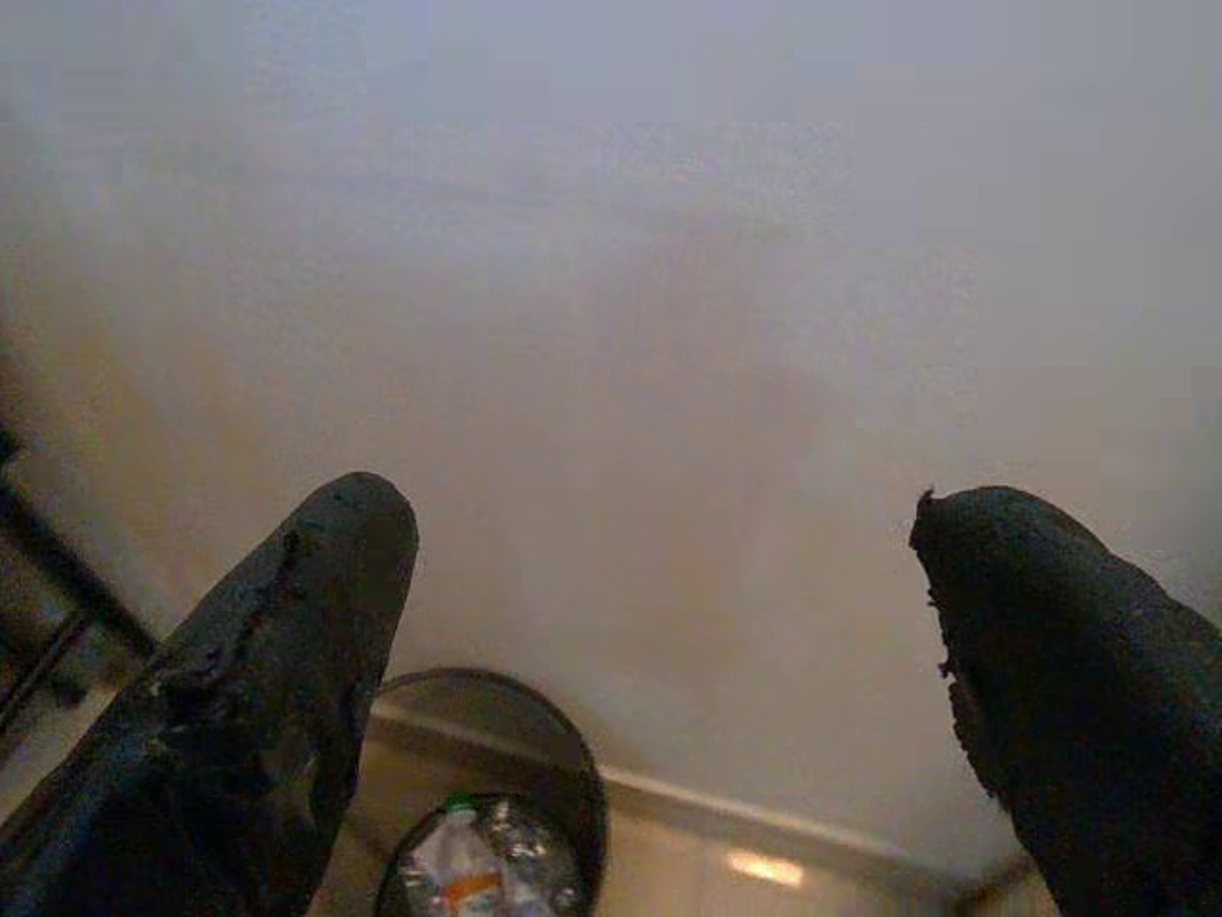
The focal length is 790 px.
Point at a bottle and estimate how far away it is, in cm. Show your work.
Position in the image: (472, 889)
Endpoints: (440, 859), (491, 853)
Size in pixels = √((491 − 440)² + (859 − 853)²) = 51 px
True size ≈ 4.6 cm
Depth = focal length × true size / size in pixels = 790 × 4.6 / 51 = 71.3 cm
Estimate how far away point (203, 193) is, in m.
0.345
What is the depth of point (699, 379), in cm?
34.4
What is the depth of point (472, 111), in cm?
27.8
